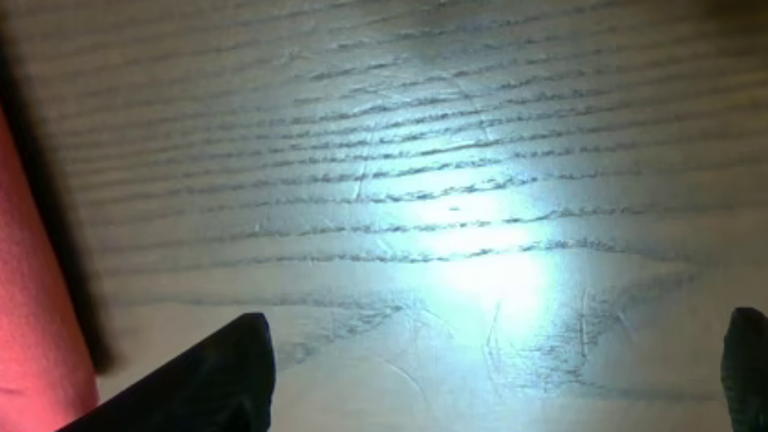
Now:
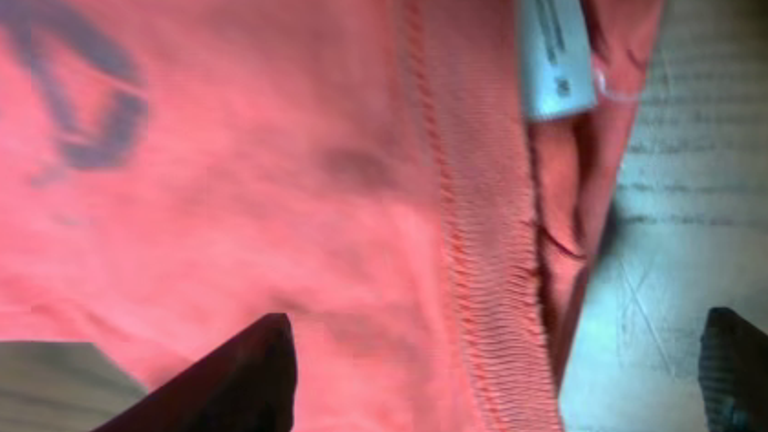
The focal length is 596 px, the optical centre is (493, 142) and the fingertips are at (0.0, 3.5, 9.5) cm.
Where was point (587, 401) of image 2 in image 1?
[470, 427]
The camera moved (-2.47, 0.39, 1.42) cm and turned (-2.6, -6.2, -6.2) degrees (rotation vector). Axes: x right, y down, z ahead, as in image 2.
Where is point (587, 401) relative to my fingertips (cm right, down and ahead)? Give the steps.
Match in image 1: (470, 427)
Lens distortion: small
Without the rotation = (470, 427) rotated by (2.6, 6.2, 6.2) degrees = (506, 394)
Parallax in x = 506 - 587 = -81 px
Pixels from centre = 506 - 493 = 13 px
Depth = (focal length · move right - pixels from centre · move ahead) / parallax = (596 · (-2.47) - 13 · 1.42) / (-81) = (-1472.12 - 18.46) / (-81) = -1490.58 / (-81) = 18.4 cm
Right of the camera = (x - centre x) · depth / focal length = (587 - 493) · 18.4 / 596 = 2.9 cm
Down from the camera = (y - centre y) · depth / focal length = (401 - 142) · 18.4 / 596 = 8.0 cm
Offset = (right, down, depth) - fingertips = (2.9, 8.0, 18.4) - (0.0, 3.5, 9.5) = (2.9, 4.5, 8.9) cm
Between the fingers? no
